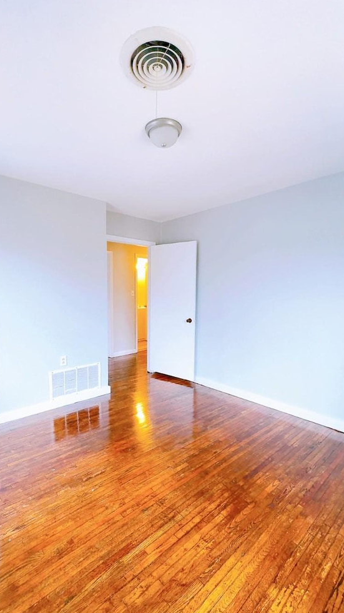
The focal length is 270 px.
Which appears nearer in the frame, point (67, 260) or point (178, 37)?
point (178, 37)

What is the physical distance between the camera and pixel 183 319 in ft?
13.0

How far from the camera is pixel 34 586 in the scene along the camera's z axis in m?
1.17

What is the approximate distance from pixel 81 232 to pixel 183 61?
215 cm

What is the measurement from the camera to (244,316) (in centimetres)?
336

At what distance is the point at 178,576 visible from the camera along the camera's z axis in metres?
1.25

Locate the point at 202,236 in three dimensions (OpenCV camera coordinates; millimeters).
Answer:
(415, -955, 3811)

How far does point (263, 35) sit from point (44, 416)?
130 inches

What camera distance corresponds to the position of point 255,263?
3.24 m

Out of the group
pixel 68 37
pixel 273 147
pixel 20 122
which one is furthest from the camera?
pixel 273 147

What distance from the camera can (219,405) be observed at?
10.4 feet

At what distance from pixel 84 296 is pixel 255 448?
238cm

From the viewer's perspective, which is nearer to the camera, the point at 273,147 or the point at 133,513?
the point at 133,513

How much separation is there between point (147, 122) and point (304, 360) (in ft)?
8.40

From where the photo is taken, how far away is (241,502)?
5.60 feet

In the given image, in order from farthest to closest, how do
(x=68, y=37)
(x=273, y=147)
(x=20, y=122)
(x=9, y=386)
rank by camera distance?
(x=9, y=386) → (x=273, y=147) → (x=20, y=122) → (x=68, y=37)

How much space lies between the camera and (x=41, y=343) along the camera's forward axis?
2.87 m

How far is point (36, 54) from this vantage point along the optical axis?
1.26 meters

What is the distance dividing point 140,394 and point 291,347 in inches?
74.9

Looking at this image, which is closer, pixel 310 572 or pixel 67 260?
pixel 310 572

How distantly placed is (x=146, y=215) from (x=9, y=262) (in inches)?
80.7

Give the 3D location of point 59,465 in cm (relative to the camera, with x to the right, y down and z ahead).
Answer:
(-87, 122, 202)

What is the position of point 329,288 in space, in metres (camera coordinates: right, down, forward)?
(1.51, -0.17, 2.68)
